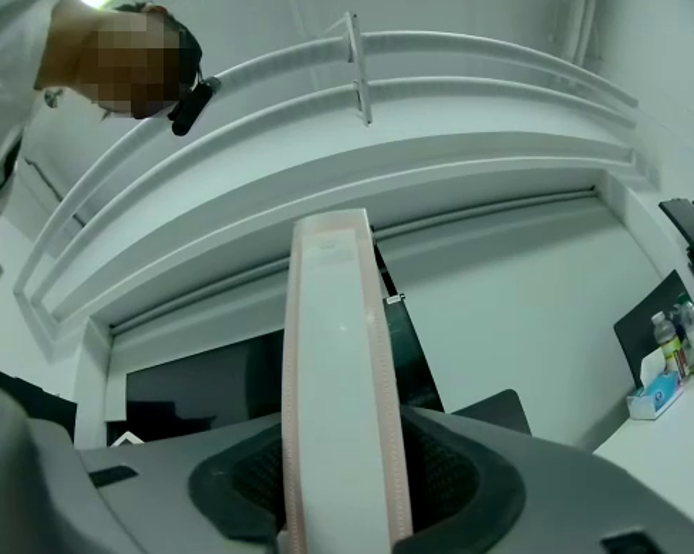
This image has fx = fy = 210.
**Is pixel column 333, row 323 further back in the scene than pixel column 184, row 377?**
nope

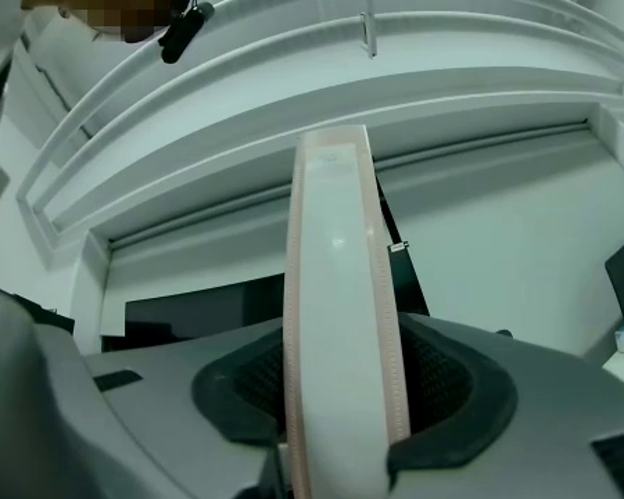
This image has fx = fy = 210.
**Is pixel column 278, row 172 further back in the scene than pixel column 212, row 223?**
nope

